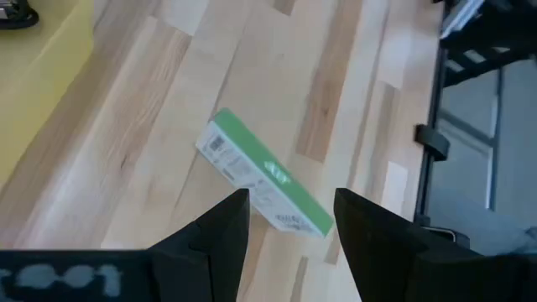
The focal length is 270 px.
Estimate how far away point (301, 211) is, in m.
0.195
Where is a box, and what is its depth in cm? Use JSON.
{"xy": [264, 174], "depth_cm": 19.1}
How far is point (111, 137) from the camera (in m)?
0.230
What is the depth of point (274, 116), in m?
0.293
